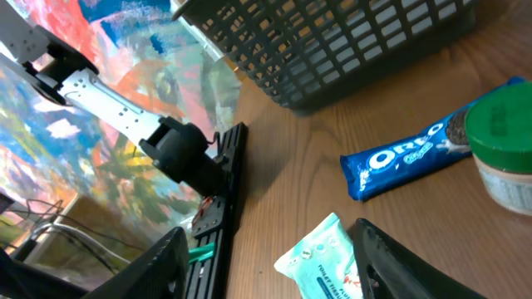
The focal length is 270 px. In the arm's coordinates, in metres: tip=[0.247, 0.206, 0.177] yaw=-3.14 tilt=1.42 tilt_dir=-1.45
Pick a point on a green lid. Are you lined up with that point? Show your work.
Green lid: at (499, 115)
Going straight down, the gripper lands: below the picture
Gap right in the picture ≈ 0.131 m
Gap up in the picture ≈ 0.112 m
Picture right, in the arm's axes = (cos(yaw), sin(yaw)) = (cos(-3.14), sin(-3.14)) = (-1.000, -0.002)
Picture up, in the arm's axes = (-sin(yaw), cos(yaw)) = (0.002, -1.000)
Move = gap right * picture right + gap up * picture up = 0.131 * (-1.000, -0.002) + 0.112 * (0.002, -1.000) = (-0.131, -0.112) m
Target = tip + move = (0.247, 0.206) + (-0.131, -0.112) = (0.116, 0.094) m
Length of the move = sqrt((-0.131)^2 + (-0.112)^2) = 0.172 m
Lined up (within 0.02 m)? 0.172 >= 0.02, so no
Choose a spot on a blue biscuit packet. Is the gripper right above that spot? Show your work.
Blue biscuit packet: at (379, 169)
Going straight down, the gripper lands: below the picture
Gap right in the picture ≈ 0.040 m
Gap up in the picture ≈ 0.172 m
Picture right, in the arm's axes = (cos(yaw), sin(yaw)) = (cos(-3.14), sin(-3.14)) = (-1.000, -0.002)
Picture up, in the arm's axes = (-sin(yaw), cos(yaw)) = (0.002, -1.000)
Move = gap right * picture right + gap up * picture up = 0.040 * (-1.000, -0.002) + 0.172 * (0.002, -1.000) = (-0.040, -0.172) m
Target = tip + move = (0.247, 0.206) + (-0.040, -0.172) = (0.207, 0.034) m
Length of the move = sqrt((-0.040)^2 + (-0.172)^2) = 0.177 m
Lined up (within 0.02 m)? 0.177 >= 0.02, so no
